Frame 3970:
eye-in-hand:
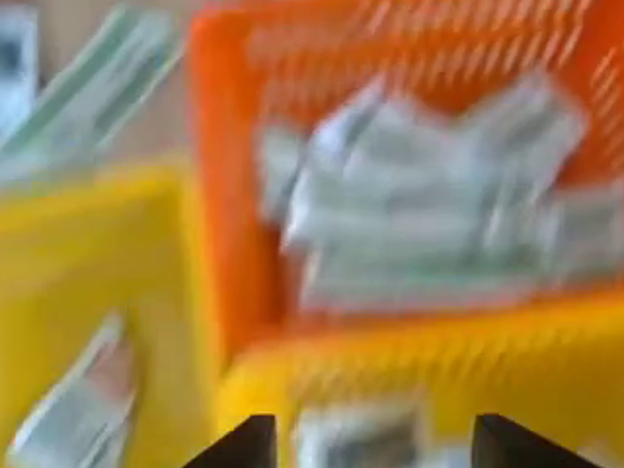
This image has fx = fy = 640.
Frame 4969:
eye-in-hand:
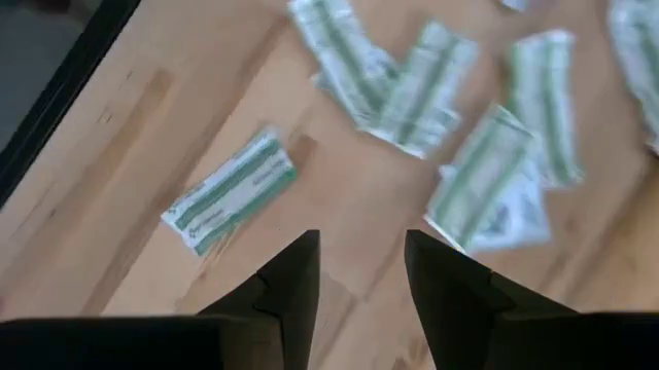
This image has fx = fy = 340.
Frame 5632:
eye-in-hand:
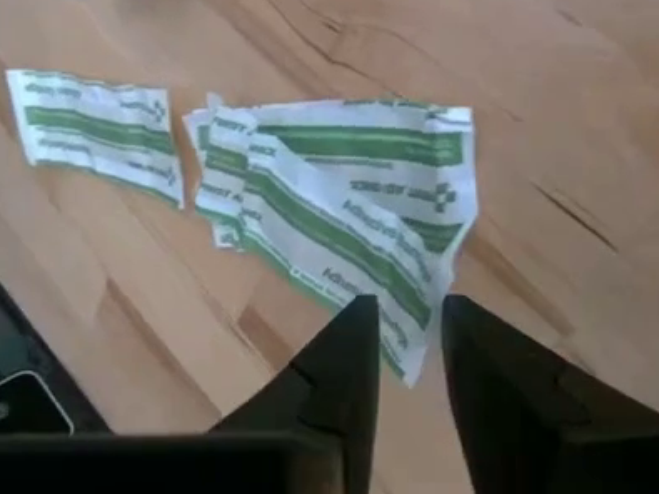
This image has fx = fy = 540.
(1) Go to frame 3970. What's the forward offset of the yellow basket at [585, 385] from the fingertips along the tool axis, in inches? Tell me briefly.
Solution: 4.1 inches or so.
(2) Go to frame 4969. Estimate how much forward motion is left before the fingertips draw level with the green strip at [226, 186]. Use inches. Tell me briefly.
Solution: About 3.7 inches, forward only.
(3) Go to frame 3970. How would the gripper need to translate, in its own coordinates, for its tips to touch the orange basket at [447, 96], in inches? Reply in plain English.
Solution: 1.4 inches to the right, 2.1 inches up and 6.3 inches forward, relative to the hand.
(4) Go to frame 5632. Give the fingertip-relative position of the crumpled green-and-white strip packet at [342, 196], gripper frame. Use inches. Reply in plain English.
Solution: Should be 0.6 inches to the left, 0.6 inches up and 1.2 inches forward.
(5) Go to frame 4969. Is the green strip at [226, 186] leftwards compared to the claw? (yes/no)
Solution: Yes.
